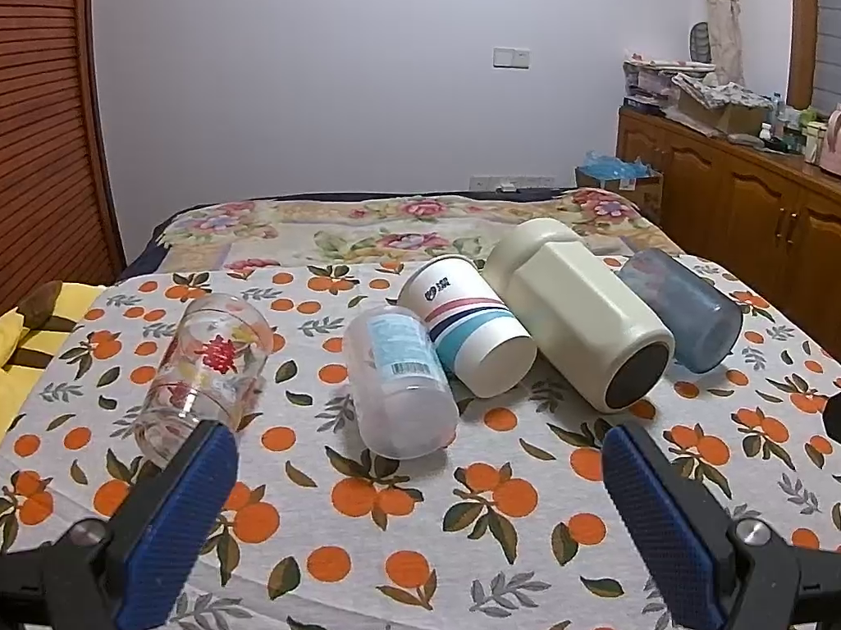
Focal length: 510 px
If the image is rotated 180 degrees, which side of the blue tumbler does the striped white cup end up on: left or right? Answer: right
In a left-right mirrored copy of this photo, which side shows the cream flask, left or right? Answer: left
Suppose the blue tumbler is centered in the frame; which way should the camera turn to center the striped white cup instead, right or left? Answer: left
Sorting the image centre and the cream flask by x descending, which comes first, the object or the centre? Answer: the object
